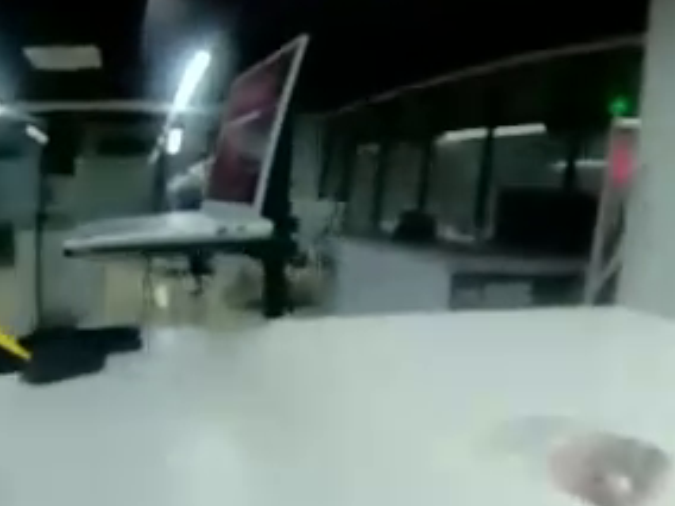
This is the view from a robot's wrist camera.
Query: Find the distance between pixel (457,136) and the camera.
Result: 4.61 m
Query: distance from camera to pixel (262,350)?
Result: 0.59 m
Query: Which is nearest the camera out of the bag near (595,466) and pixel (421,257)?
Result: the bag near (595,466)
